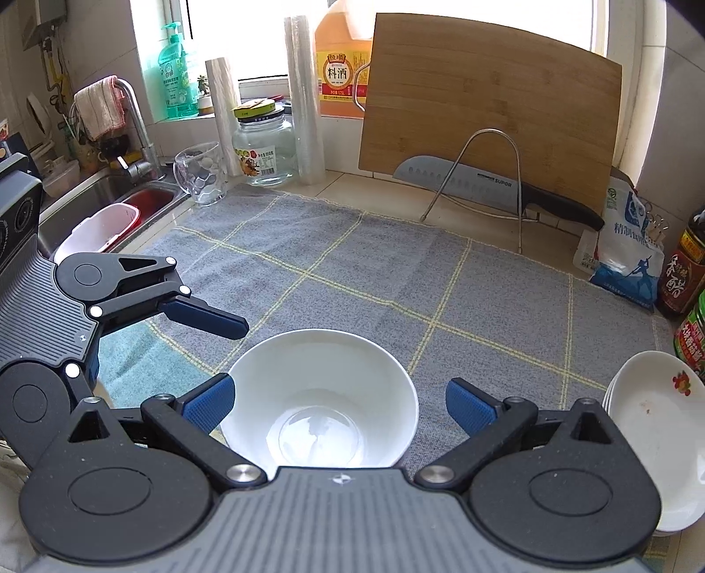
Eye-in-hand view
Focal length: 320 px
- What's the camera's distance to the point at (424, 120)?
- 15.2 inches
- Guess how far the point at (590, 168) is from the lens.
- 12.3 inches
- Estimate, in the real 3D scene, the distance from the point at (440, 151) to the point at (284, 315).
- 11.7 inches
- Now find how far the point at (590, 168) is from the point at (261, 200).
- 19.7 inches
- How far would I have to move to get from the point at (469, 410) to the point at (424, 120) in a straight line?
- 16.0 inches
- Estimate how far from the lens the point at (469, 410) is.
- 4.2 inches
- distance camera the point at (284, 315)
- 13.3 inches
- Which of these is closer to the viewer: the point at (278, 351) or the point at (261, 200)?
- The point at (278, 351)
